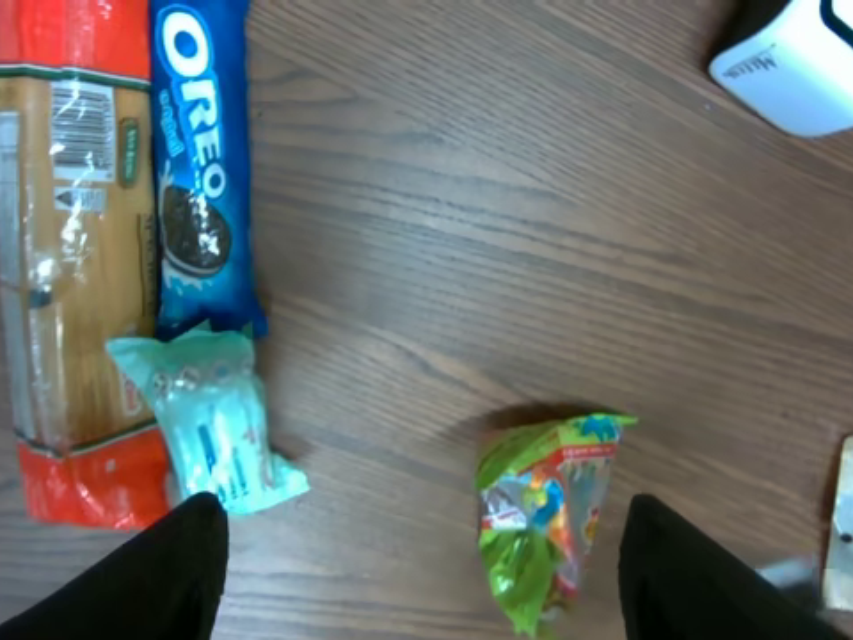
Q1. To crop the blue Oreo pack near x=203, y=166 out of the photo while keeping the white barcode scanner near x=823, y=61, which edge should you trim from: top or bottom?
A1. bottom

Q2. To spot the teal packet near x=191, y=372 near the beginning of an edge-to-edge sweep of the photo, should the sweep begin at the right or left edge?
A2. left

Q3. If x runs from the photo's left edge rightward, is the white barcode scanner near x=823, y=61's x minus the blue Oreo pack near x=203, y=166's x positive?
A3. yes

Q4. If this photo were rotated 90 degrees counterclockwise, would the blue Oreo pack near x=203, y=166 end up below or above the white barcode scanner near x=823, y=61?
A4. below

Q5. With the gripper at the image centre, which of its sides is more likely to bump the teal packet near x=191, y=372, right or left?
A5. left

